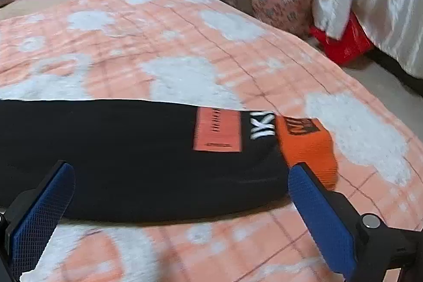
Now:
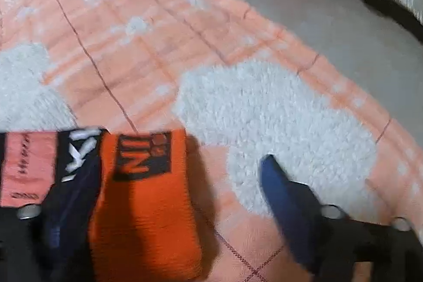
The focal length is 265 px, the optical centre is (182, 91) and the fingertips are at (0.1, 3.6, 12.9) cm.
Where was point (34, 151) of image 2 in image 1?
[223, 119]
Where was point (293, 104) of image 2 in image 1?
[365, 117]
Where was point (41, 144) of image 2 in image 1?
[228, 116]
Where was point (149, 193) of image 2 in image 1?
[310, 140]
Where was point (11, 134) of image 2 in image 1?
[202, 107]
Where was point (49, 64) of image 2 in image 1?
[218, 73]
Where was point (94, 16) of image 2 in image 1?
[242, 51]
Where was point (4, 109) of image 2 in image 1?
[185, 93]
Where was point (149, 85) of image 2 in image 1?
[288, 97]
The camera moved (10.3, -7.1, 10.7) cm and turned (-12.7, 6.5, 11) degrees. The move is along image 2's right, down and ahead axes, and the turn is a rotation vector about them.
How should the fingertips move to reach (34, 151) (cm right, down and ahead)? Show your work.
In image 1: (223, 119)
Lens distortion: too large to triangulate
Estimated depth ~ 14.5 cm
Right of the camera ~ -9.3 cm
Down from the camera ~ 3.8 cm
Offset = (right, down, depth) - fingertips = (-9.3, 3.8, 14.5) - (0.1, 3.6, 12.9) = (-9.4, 0.2, 1.6) cm
If I closed now, would that point be between the fingertips? no
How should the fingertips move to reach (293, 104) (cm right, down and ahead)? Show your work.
In image 1: (365, 117)
Lens distortion: large, but it has little effect on this depth
Without the rotation = (365, 117) rotated by (12.7, -6.5, -11) degrees = (322, 28)
Disparity in y = 28 - 104 = -76 px
Pixels from centre = 28 - 91 = -63 px
Depth = (focal length * move down - pixels from centre * move ahead) / disparity = (265 * (-7.1) - (-63) * 10.7) / (-76) = (-1881.5 - (-674.1)) / (-76) = -1207.4 / (-76) = 15.9 cm
Right of the camera ~ 7.1 cm
Down from the camera ~ 0.8 cm
Offset = (right, down, depth) - fingertips = (7.1, 0.8, 15.9) - (0.1, 3.6, 12.9) = (7.0, -2.8, 3.0) cm
If I closed now, would that point be between the fingertips? no
